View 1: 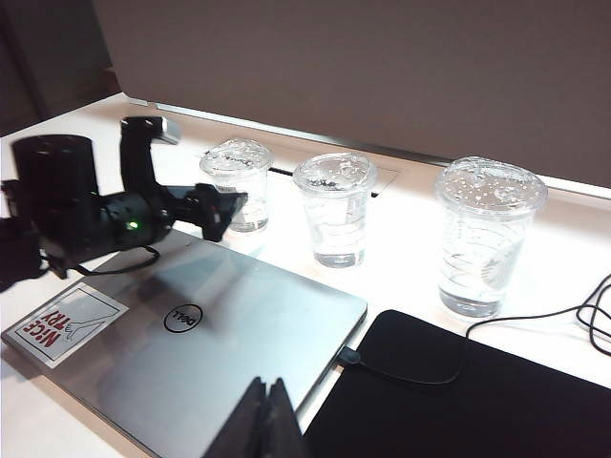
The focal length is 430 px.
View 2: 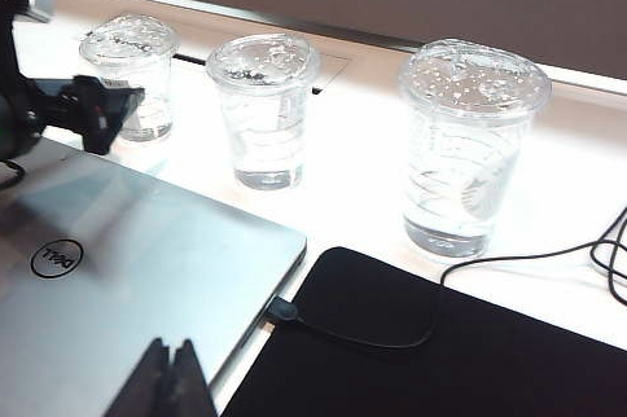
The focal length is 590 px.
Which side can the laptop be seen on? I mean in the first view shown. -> left
